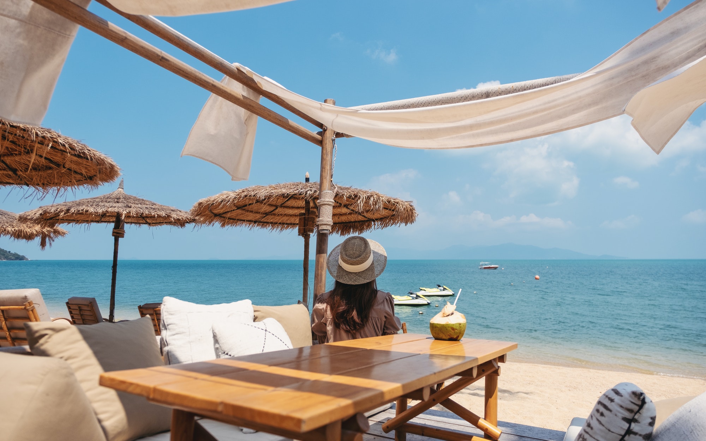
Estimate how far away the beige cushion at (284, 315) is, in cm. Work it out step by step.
Edges: (253, 320), (310, 320)
Actual size ≈ 38.2 cm
Size in the image = 310 - 253 = 57 px
Focal length ≈ 410 px
Depth = focal length · actual size / size in the image = 410 · 38.2 / 57 = 274.8 cm
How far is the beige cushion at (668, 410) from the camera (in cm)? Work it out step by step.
Edges: (654, 430), (695, 396)
Actual size ≈ 18.5 cm
Size in the image = √((695 - 654)² + (430 - 396)²) = 53 px
Depth = focal length · actual size / size in the image = 410 · 18.5 / 53 = 143.1 cm
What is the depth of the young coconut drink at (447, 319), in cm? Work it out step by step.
Edges: (448, 302), (447, 340)
Actual size ≈ 20.6 cm
Size in the image = √((448 - 447)² + (340 - 302)²) = 38 px
Depth = focal length · actual size / size in the image = 410 · 20.6 / 38 = 222.3 cm
